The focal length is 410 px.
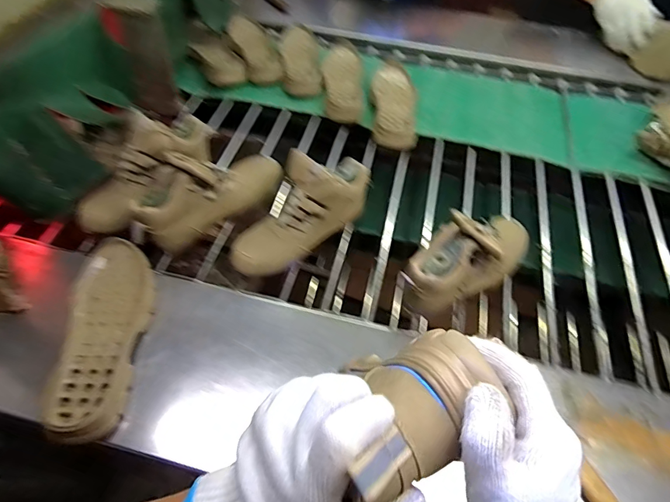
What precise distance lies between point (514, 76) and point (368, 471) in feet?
3.616

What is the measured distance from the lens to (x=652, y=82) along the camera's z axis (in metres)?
1.008

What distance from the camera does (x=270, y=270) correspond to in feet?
2.137

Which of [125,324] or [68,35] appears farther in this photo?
[68,35]

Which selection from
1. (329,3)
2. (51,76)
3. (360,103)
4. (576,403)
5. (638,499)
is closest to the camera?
(638,499)

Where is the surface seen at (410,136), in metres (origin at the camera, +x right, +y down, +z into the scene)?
(0.157, -0.239, 0.868)

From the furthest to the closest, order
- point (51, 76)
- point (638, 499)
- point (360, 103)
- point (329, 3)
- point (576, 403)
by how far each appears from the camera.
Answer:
point (329, 3), point (360, 103), point (51, 76), point (576, 403), point (638, 499)

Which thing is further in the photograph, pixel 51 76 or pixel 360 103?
pixel 360 103

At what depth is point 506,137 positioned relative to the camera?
90.3cm

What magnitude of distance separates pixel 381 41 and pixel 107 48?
2.338ft

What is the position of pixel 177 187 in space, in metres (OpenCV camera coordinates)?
(-0.240, -0.096, 0.614)

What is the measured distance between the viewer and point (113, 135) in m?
0.691

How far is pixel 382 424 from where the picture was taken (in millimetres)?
254

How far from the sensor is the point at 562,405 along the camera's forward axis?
0.550m

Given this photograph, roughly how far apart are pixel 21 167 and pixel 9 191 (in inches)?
1.57

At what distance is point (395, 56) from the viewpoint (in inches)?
42.52

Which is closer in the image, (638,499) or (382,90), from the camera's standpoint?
(638,499)

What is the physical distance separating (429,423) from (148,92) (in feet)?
2.554

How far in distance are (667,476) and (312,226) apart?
1.795 feet

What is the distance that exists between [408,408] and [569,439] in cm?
11.1

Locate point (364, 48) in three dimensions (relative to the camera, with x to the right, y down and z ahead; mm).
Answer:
(74, -530, 1076)

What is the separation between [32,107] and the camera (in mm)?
605

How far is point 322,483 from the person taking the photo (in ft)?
0.772
